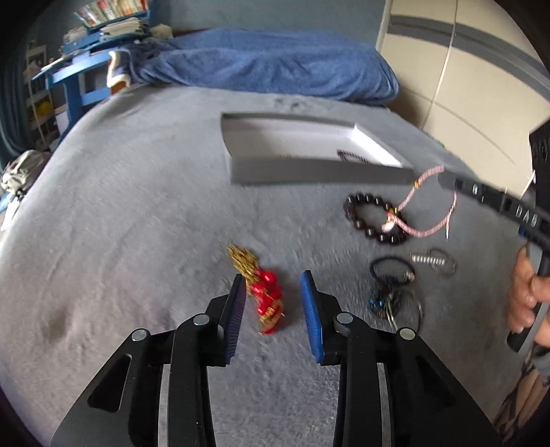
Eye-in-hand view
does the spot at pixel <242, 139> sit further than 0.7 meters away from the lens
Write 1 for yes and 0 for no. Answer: 0
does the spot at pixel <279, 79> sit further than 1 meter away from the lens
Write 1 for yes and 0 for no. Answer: 0
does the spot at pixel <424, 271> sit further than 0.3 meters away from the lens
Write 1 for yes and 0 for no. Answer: 0
